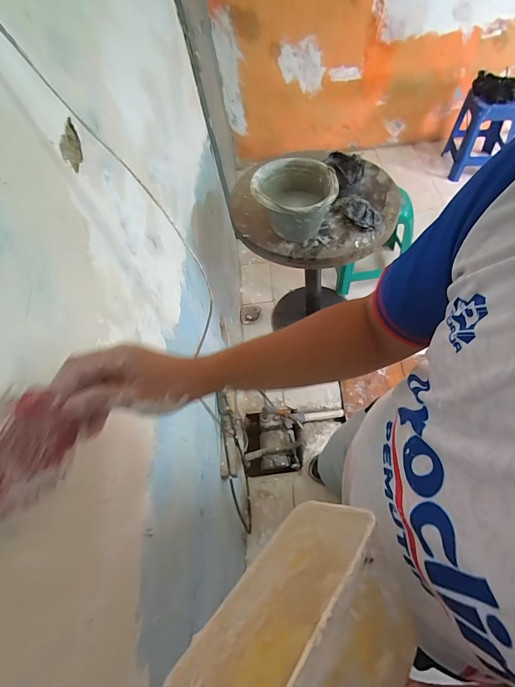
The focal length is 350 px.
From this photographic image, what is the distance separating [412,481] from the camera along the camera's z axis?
30.7cm

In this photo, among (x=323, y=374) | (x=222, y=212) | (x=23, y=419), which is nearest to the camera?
(x=23, y=419)

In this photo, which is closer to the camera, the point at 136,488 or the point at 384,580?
the point at 384,580

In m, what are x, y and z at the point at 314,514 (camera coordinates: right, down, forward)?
(0.068, 0.185, 0.388)

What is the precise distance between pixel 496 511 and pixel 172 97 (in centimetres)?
140.7

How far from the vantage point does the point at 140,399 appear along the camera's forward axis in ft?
1.152

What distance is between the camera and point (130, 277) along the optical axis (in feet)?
2.207

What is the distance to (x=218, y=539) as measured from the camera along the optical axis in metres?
0.961

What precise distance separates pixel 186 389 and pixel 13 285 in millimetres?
209

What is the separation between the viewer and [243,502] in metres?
1.362

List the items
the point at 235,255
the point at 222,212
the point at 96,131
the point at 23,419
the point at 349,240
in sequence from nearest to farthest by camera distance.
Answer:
the point at 23,419, the point at 96,131, the point at 349,240, the point at 222,212, the point at 235,255

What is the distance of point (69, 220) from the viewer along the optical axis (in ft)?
1.620

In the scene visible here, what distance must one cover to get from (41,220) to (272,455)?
1.254 metres

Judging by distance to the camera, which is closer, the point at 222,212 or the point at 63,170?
the point at 63,170

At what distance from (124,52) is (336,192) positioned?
59.6 cm

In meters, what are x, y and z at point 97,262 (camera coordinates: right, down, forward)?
(-0.229, -0.125, 0.546)

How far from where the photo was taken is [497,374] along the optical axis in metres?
0.196

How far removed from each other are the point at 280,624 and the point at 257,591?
1.60 inches

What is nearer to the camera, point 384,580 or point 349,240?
point 384,580

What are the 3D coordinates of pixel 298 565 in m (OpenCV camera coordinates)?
(0.048, 0.230, 0.376)

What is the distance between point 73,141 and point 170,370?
0.395 metres

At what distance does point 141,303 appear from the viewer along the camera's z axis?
70.5 cm

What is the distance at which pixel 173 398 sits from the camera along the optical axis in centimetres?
36.5
